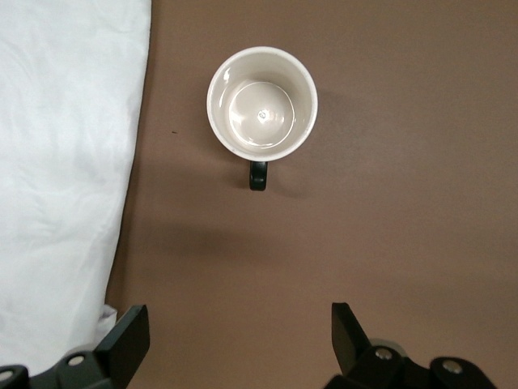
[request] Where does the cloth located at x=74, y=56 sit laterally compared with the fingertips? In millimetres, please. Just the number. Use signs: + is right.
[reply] -192
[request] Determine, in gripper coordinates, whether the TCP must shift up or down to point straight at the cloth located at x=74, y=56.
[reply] up
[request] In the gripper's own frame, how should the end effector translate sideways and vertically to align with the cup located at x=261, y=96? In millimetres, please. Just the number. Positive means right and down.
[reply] [14, -145]
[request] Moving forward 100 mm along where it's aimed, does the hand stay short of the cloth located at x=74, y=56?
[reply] Yes
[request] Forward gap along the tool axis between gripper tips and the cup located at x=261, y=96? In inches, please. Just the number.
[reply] 7.6
